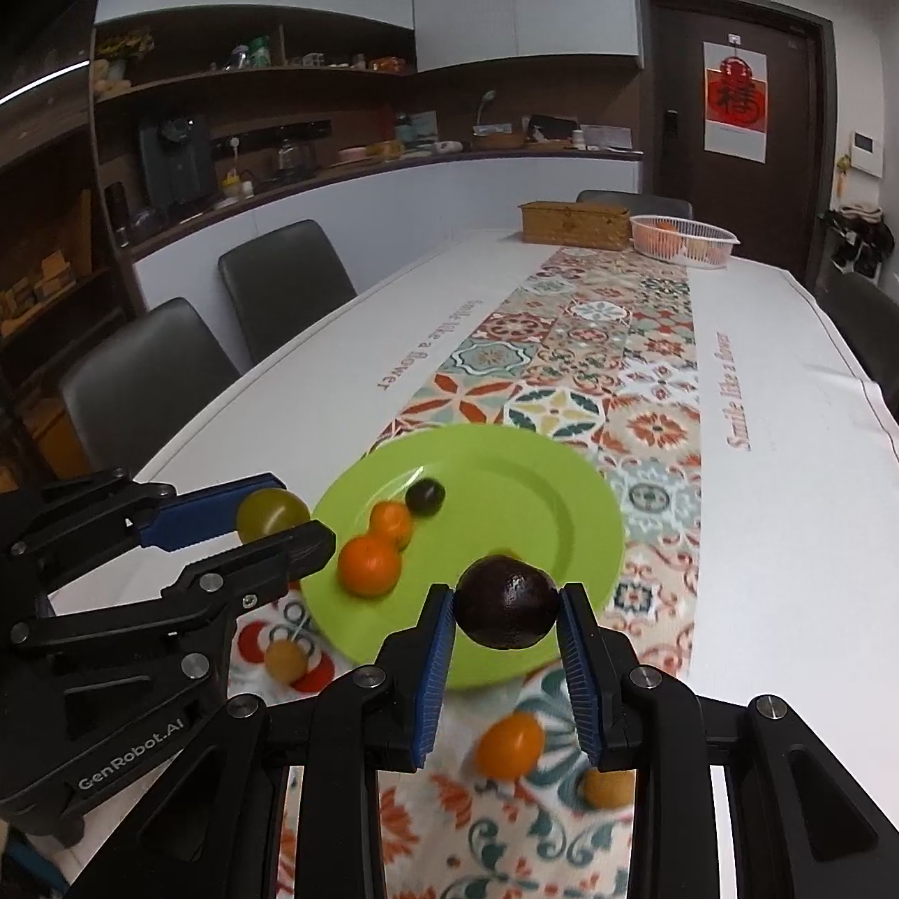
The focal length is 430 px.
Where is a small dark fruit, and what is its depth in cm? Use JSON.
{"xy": [424, 495], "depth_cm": 30.0}
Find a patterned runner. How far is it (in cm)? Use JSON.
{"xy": [587, 357], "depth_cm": 48.7}
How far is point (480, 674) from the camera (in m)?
0.210
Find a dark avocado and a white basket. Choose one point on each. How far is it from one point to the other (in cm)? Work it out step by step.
Dark avocado: at (505, 603), depth ≈ 11.1 cm
White basket: at (675, 241), depth ≈ 76.6 cm
Difference in the image plane ≈ 65.5 cm
Depth difference = 76.6 - 11.1 = 65.5 cm
Straight-line distance = sqrt(difference in the image plane^2 + depth difference^2) = sqrt(65.5^2 + 65.5^2) = 92.6 cm
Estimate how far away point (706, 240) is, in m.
0.737
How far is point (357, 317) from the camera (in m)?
0.639
